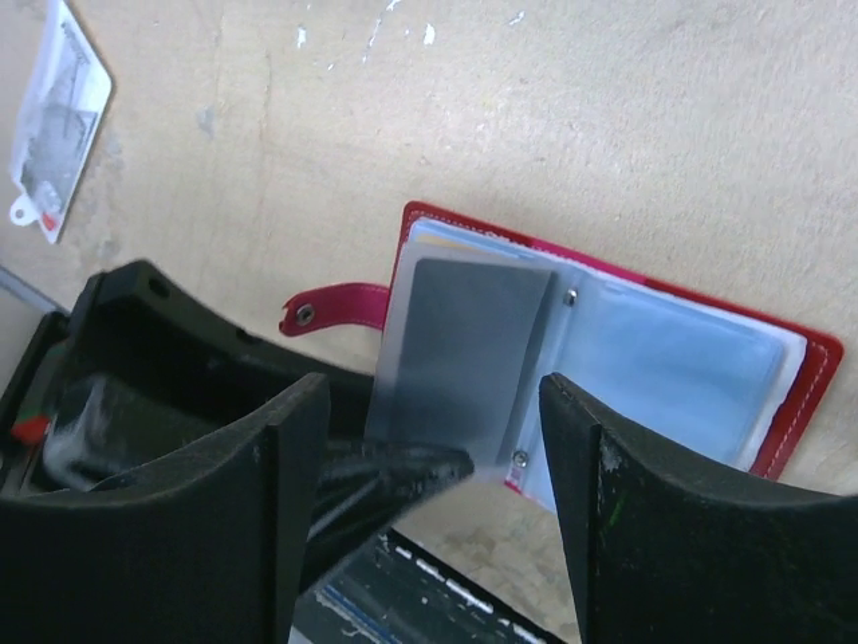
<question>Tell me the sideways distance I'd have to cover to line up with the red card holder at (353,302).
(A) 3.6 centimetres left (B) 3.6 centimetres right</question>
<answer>A</answer>
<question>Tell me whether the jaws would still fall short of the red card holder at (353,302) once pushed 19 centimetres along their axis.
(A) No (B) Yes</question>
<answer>A</answer>
